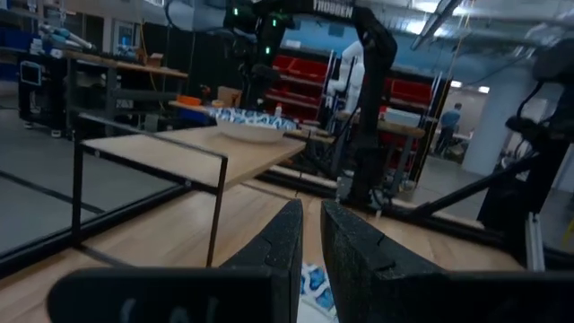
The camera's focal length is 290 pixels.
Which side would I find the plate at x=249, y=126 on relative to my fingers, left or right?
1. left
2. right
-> 1. left
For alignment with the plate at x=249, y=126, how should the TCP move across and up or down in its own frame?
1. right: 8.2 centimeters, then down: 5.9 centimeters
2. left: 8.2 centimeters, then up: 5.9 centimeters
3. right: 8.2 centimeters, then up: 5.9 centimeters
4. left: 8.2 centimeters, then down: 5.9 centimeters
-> 4. left: 8.2 centimeters, then down: 5.9 centimeters
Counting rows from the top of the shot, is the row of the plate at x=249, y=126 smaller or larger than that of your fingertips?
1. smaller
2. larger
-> 1. smaller
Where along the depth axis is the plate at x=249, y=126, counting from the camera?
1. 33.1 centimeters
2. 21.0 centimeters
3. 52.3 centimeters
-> 3. 52.3 centimeters
